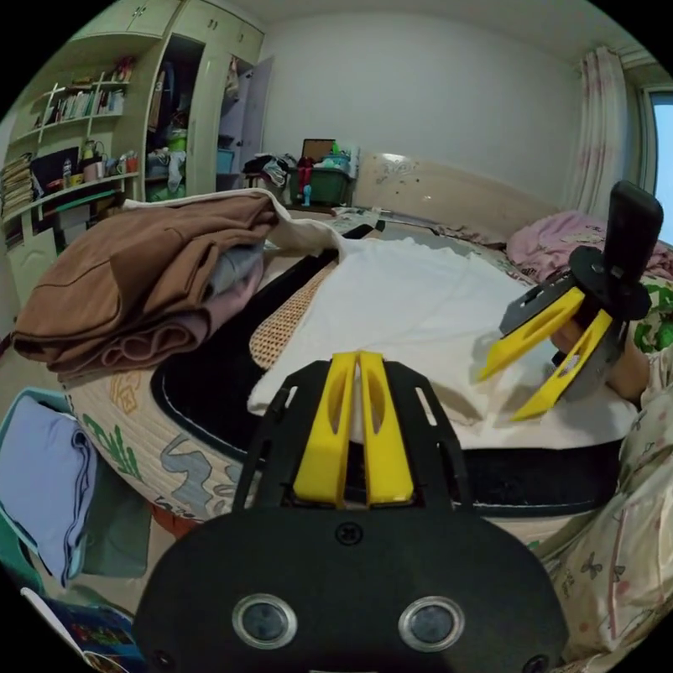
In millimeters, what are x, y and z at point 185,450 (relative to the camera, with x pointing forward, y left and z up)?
(219, 174, -125)

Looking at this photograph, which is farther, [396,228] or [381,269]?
[396,228]

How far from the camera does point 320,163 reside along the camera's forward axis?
2255mm

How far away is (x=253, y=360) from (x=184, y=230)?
0.542ft

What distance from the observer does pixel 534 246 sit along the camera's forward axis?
1.14 meters

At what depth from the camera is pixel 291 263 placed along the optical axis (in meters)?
0.61

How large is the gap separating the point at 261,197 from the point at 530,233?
5.939 feet

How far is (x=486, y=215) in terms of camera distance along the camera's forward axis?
2284 mm

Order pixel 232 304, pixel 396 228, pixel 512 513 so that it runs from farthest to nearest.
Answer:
1. pixel 396 228
2. pixel 232 304
3. pixel 512 513

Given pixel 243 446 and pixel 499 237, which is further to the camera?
pixel 499 237

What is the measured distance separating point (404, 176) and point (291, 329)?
2.91 meters

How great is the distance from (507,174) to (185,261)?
3.40 m

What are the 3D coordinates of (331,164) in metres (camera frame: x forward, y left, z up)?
(2.254, 0.093, 1.923)

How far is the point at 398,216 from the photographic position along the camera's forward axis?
251.9cm

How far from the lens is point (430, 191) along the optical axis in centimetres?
237.3

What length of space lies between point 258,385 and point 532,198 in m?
3.53

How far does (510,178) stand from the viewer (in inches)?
78.50

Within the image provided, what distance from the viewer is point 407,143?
2194 mm

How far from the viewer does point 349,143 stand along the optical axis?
236.1 centimetres

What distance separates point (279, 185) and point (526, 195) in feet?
9.81

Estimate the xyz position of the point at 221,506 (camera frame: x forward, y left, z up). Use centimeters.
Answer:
(21.9, 14.2, -19.9)

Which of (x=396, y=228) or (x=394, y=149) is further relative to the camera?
(x=394, y=149)

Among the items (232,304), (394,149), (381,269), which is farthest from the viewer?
(394,149)
